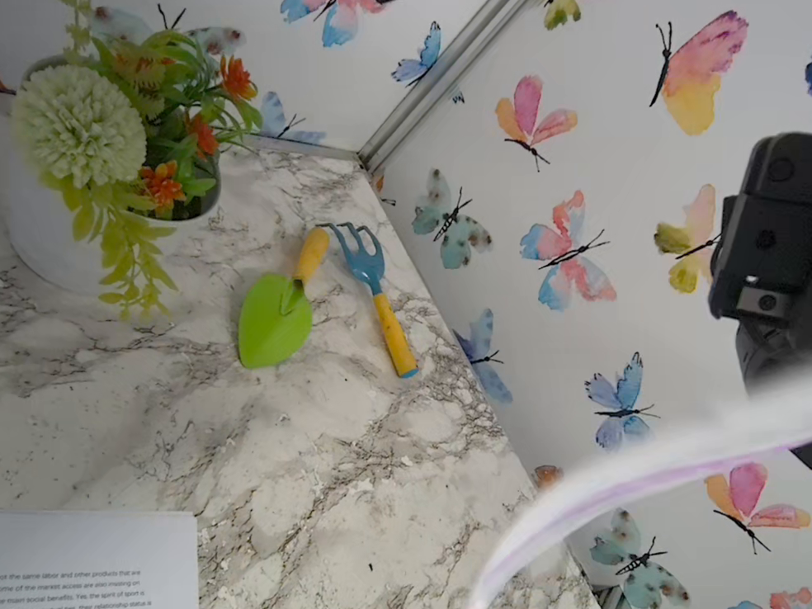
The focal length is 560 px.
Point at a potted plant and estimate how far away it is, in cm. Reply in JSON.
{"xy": [127, 111], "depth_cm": 32.0}
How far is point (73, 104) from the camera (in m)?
0.30
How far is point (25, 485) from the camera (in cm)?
35.2
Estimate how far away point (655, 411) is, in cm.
76.3
